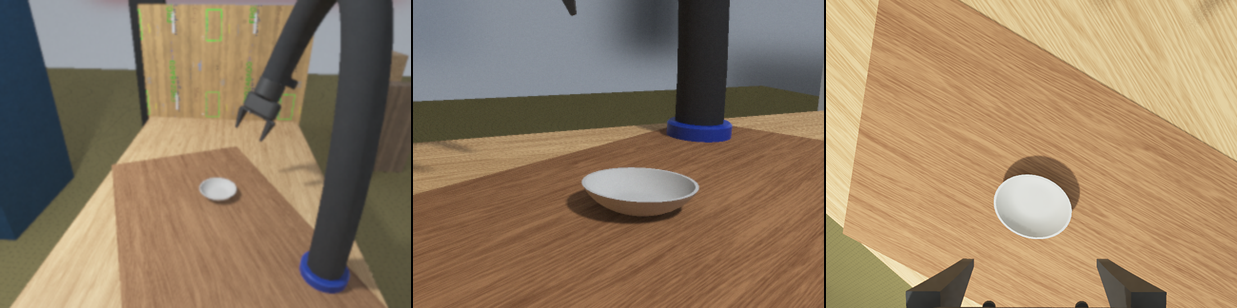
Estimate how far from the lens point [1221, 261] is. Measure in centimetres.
Point [1221, 261] is at a depth of 32 centimeters.

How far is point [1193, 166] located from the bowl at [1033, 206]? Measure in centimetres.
The actual distance between point [1193, 166] and the bowl at [1033, 206] is close to 20 centimeters.

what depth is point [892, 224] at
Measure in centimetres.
Along the camera's viewing axis, point [892, 224] is 42 centimeters out.

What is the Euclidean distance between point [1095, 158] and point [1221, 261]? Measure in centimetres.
The vector from point [1095, 158] to point [1221, 261] has a length of 22 centimeters.

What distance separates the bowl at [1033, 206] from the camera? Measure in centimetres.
The estimated depth of the bowl at [1033, 206] from the camera is 34 centimeters.

